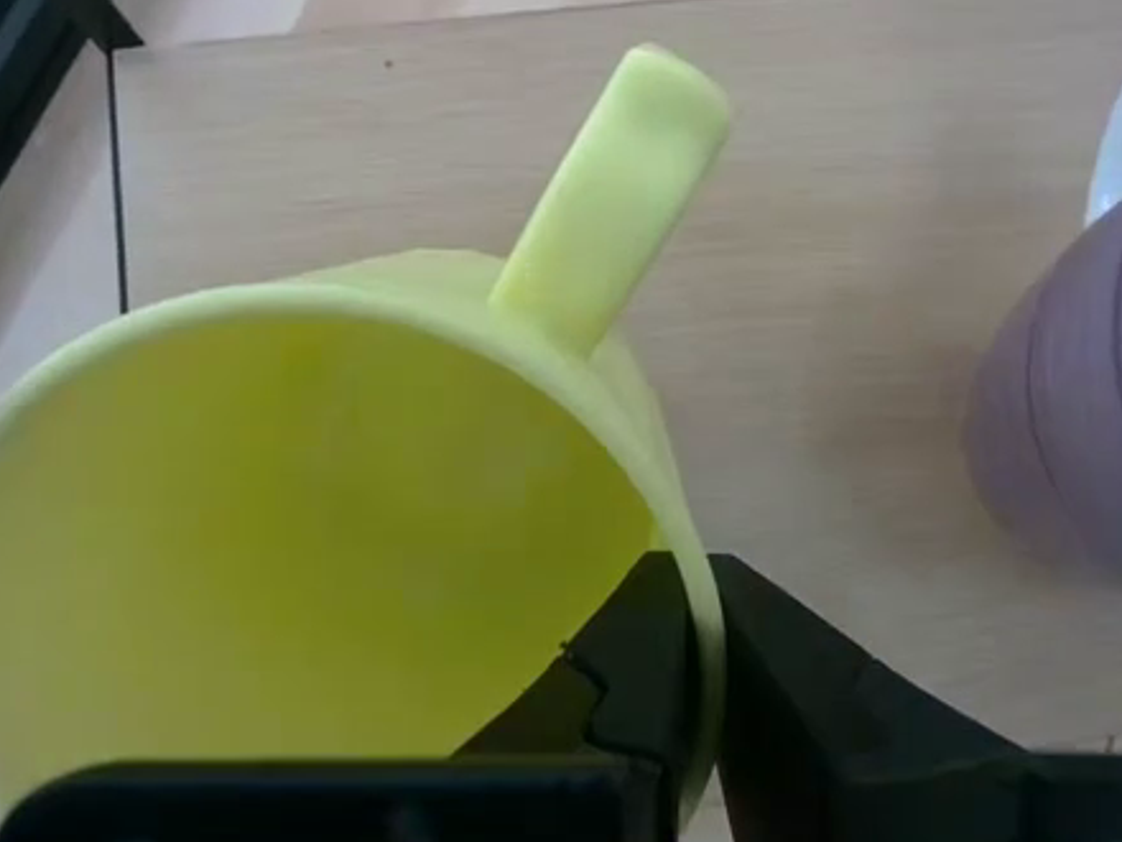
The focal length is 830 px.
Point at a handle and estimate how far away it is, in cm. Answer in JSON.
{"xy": [648, 139], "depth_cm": 9.1}
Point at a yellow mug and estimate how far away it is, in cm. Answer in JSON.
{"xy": [304, 501], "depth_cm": 14.6}
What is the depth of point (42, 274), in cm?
23.8
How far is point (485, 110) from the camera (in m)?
0.210
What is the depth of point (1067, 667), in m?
0.203
